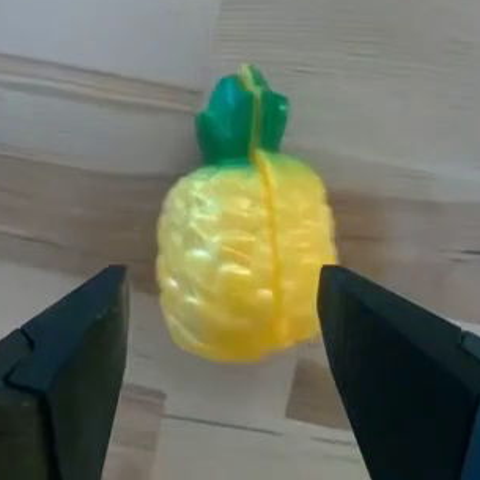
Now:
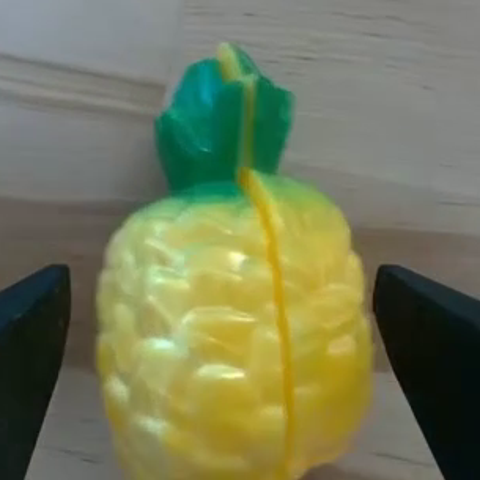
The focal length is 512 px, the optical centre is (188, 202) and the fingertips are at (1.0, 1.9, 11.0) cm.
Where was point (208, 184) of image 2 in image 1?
[230, 158]
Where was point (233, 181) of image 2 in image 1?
[246, 156]
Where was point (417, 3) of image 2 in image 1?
[389, 32]
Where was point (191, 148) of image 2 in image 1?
[219, 135]
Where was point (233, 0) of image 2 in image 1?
[251, 31]
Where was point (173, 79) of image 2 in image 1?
[208, 88]
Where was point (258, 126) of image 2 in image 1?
[264, 120]
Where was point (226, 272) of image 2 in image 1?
[239, 211]
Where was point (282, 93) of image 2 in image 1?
[281, 98]
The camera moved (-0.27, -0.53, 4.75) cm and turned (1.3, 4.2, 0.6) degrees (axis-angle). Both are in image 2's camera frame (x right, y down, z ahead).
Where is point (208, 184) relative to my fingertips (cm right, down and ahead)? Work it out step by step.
Match in image 1: (230, 158)
Lens distortion: small
Without the rotation = (230, 158) rotated by (-1.3, -4.2, -0.6) degrees = (192, 170)
Parallax in x = 192 - 208 = -16 px
Pixels from centre = 192 - 188 = 4 px
Depth = (focal length * move right - pixels from centre * move ahead) / parallax = (512 * (-0.27) - 4 * 4.75) / (-16) = (-138.24 - 19) / (-16) = -157.24 / (-16) = 9.8 cm
Right of the camera = (x - centre x) * depth / focal length = (208 - 188) * 9.8 / 512 = 0.4 cm
Down from the camera = (y - centre y) * depth / focal length = (184 - 202) * 9.8 / 512 = -0.3 cm
From the fingertips = (right, down, depth) - fingertips = (0.4, -0.3, 9.8) - (1.0, 1.9, 11.0) = (-0.6, -2.2, -1.2) cm
Between the fingers? no
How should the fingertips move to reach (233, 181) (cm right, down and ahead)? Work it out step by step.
Match in image 1: (246, 156)
Lens distortion: small
Without the rotation = (246, 156) rotated by (-1.3, -4.2, -0.6) degrees = (208, 168)
Parallax in x = 208 - 233 = -25 px
Pixels from centre = 208 - 188 = 20 px
Depth = (focal length * move right - pixels from centre * move ahead) / parallax = (512 * (-0.27) - 20 * 4.75) / (-25) = (-138.24 - 95) / (-25) = -233.24 / (-25) = 9.3 cm
Right of the camera = (x - centre x) * depth / focal length = (233 - 188) * 9.3 / 512 = 0.8 cm
Down from the camera = (y - centre y) * depth / focal length = (181 - 202) * 9.3 / 512 = -0.4 cm
From the fingertips = (right, down, depth) - fingertips = (0.8, -0.4, 9.3) - (1.0, 1.9, 11.0) = (-0.2, -2.3, -1.7) cm
Between the fingers? no
